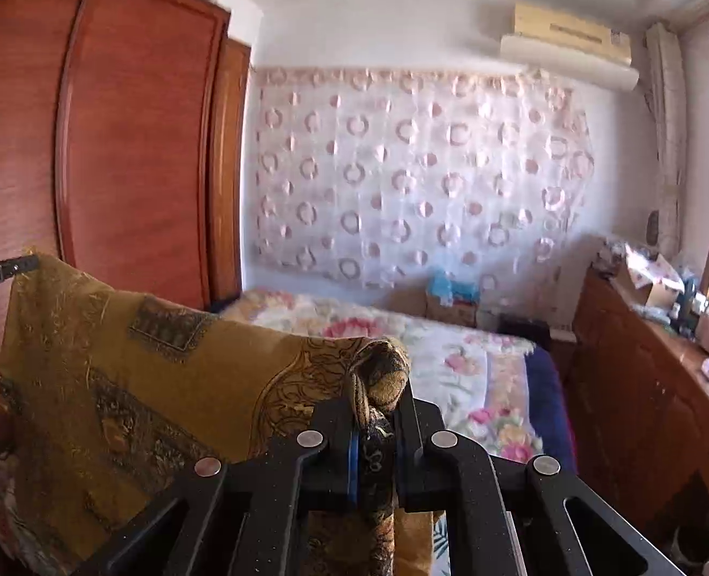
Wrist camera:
The camera sees pixel x=192, y=299 at a depth of one hundred thirty centimetres.
From where the picture was taken, pixel x=577, y=108 is about one hundred forty centimetres away.
The estimated depth of pixel x=632, y=227 from the camera is one hundred fifty centimetres.
Between pixel x=262, y=271 and pixel x=578, y=110, the nearer to the camera turns out to be pixel x=578, y=110.
The depth of pixel x=401, y=161 is one hundred eighty-four centimetres.
Pixel x=504, y=67 is at a depth of one hundred forty-seven centimetres.
